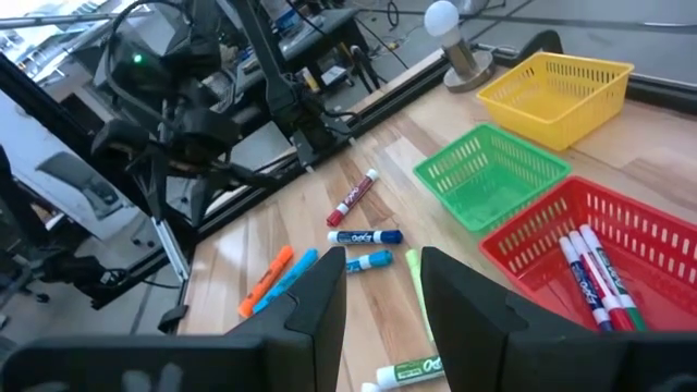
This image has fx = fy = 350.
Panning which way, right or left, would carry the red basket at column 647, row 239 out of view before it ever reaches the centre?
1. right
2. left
2. left
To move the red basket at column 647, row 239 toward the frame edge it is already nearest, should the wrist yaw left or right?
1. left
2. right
1. left
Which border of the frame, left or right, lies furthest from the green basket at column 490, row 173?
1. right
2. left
2. left
